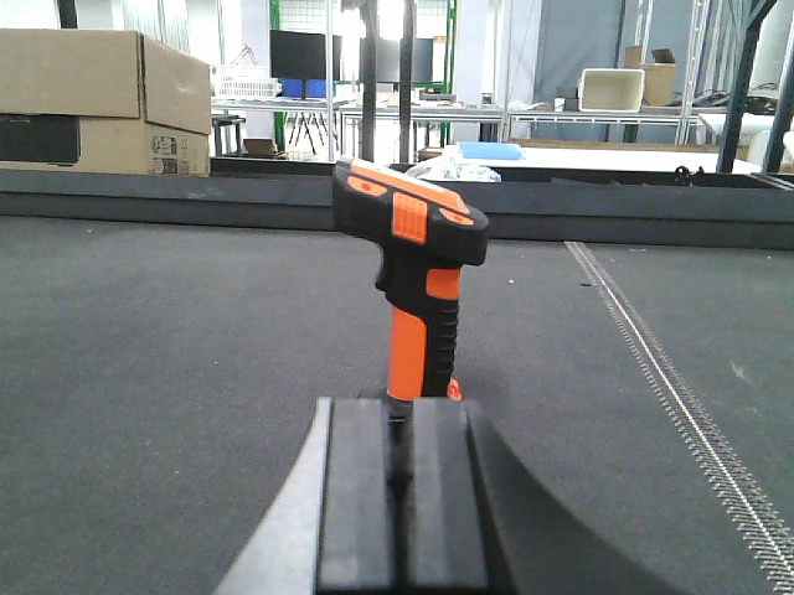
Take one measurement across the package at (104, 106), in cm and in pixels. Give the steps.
Physical size ≈ 21.6 cm
Edges: (102, 171), (107, 31)
Apparent size = √((107 - 102)² + (171 - 31)²) = 140 px
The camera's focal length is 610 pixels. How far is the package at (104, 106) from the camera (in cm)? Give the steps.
Depth = focal length · physical size / apparent size = 610 · 21.6 / 140 = 94.1 cm
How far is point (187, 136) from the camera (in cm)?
114.2
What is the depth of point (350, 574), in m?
0.076
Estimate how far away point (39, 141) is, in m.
1.003
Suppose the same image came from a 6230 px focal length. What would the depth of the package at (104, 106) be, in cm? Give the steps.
Depth = focal length · physical size / apparent size = 6230 · 21.6 / 140 = 961.2 cm
